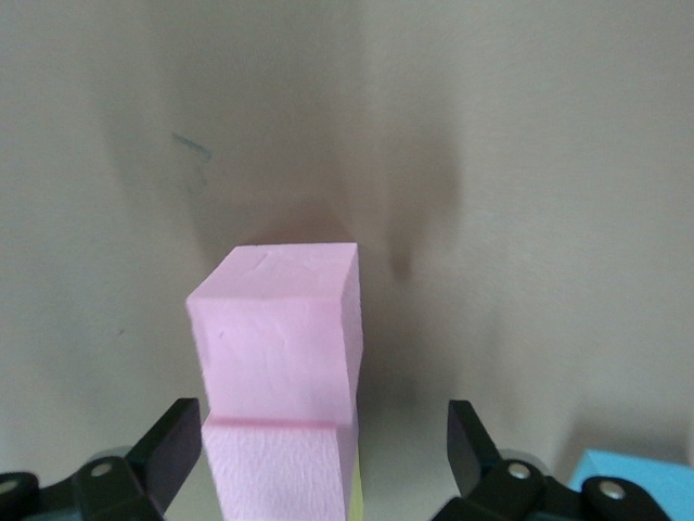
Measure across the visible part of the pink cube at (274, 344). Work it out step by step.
Real span ≈ 8.0 cm
Opposite edges: (272, 246), (277, 420)
Apparent span = √((277 − 272)² + (420 − 246)²) = 174 px
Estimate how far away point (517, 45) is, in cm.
16.8
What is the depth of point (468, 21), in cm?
16.6
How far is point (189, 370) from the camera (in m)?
0.249
